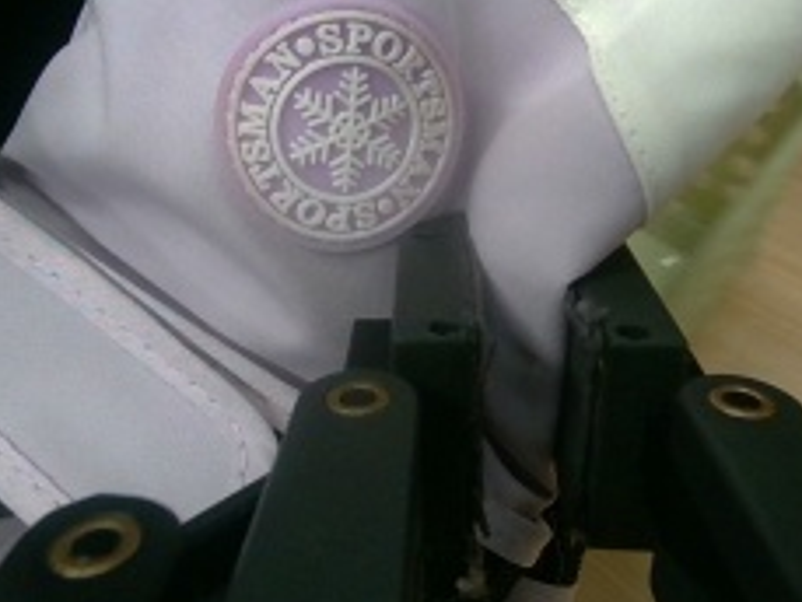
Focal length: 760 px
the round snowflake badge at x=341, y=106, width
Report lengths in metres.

About 0.028 m.

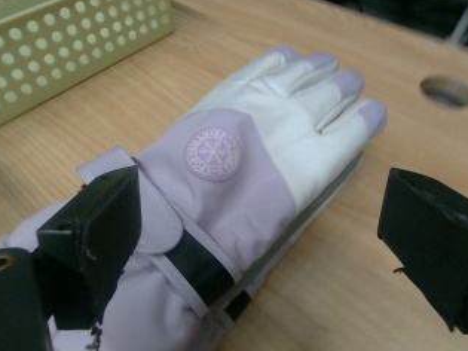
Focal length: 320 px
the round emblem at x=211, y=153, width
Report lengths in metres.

About 0.028 m.

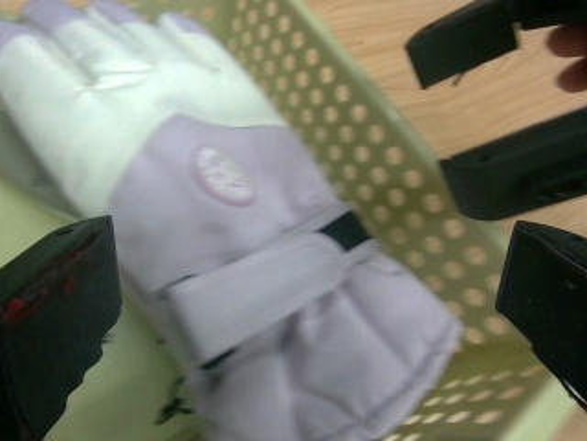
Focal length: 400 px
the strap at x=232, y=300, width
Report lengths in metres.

About 0.025 m.

